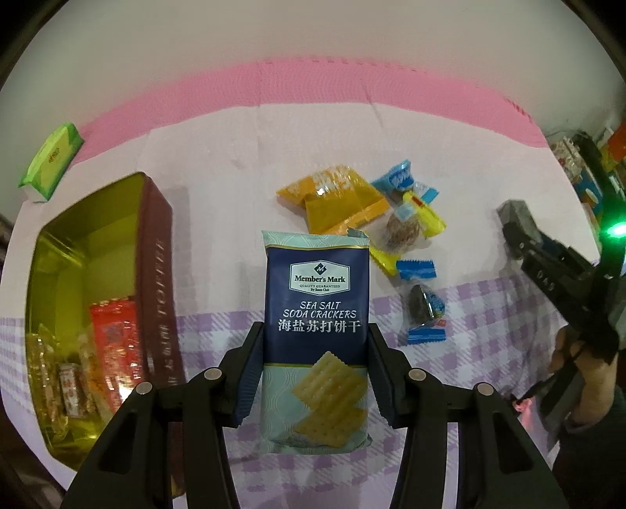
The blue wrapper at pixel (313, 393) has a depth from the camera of 102 millimeters.
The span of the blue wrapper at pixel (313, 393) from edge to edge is 50 millimeters.
